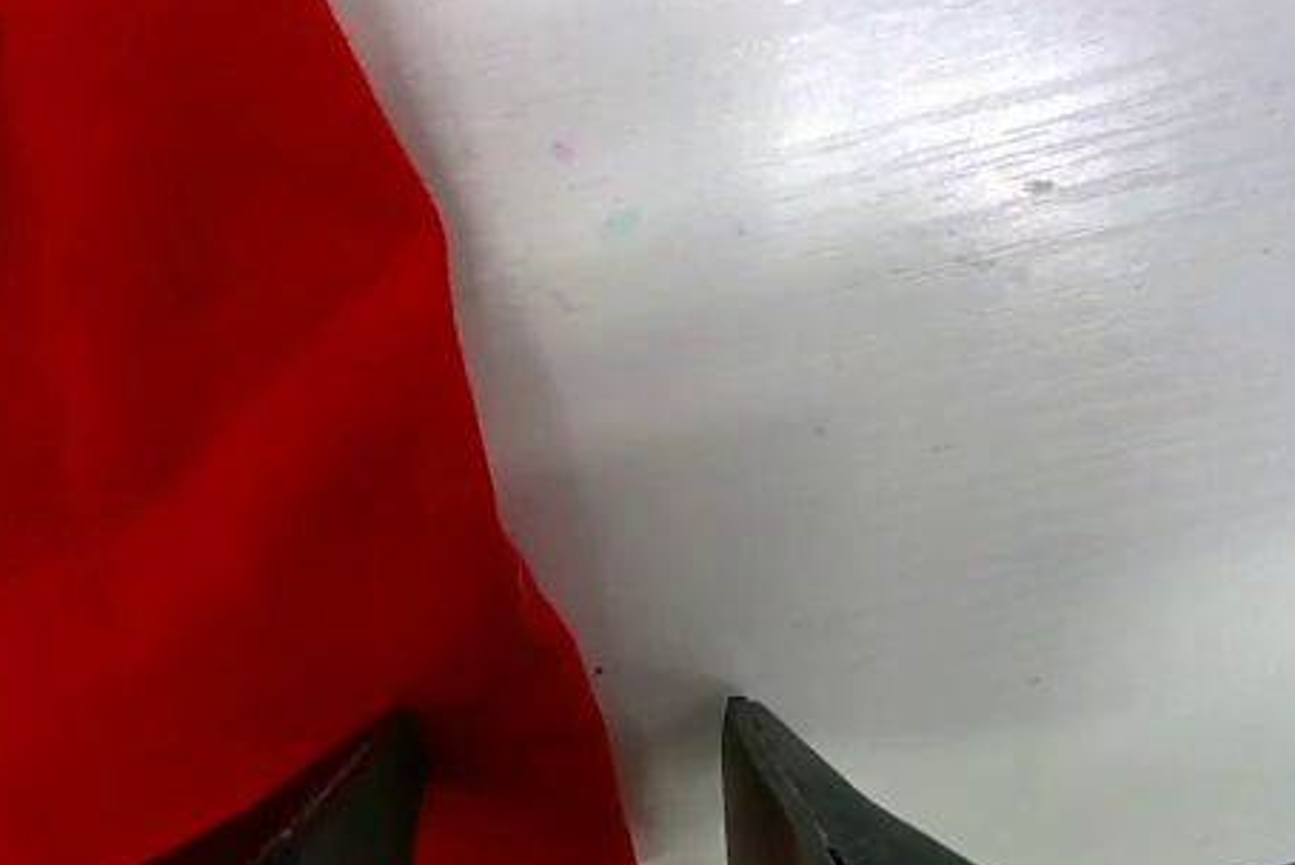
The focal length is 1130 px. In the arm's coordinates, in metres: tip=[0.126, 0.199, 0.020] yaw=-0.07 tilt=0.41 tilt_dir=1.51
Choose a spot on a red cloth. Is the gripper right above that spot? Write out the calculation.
Red cloth: at (92, 509)
Spot straight below the gripper: (568, 736)
Error right in the image ≈ -0.055 m
Error up in the image ≈ 0.034 m
Image right, in the arm's axes = (cos(yaw), sin(yaw)) = (cos(-0.07), sin(-0.07)) = (0.998, -0.070)
Image up, in the arm's axes = (-sin(yaw), cos(yaw)) = (0.070, 0.998)
Move = error right × image right + error up × image up = -0.055 × (0.998, -0.070) + 0.034 × (0.070, 0.998) = (-0.053, 0.038) m
New position = tip + move = (0.126, 0.199) + (-0.053, 0.038) = (0.073, 0.237) m
Distance to move = √((-0.053)² + 0.038²) = 0.065 m
Lined up (within 0.02 m)? 0.065 ≥ 0.02, so no
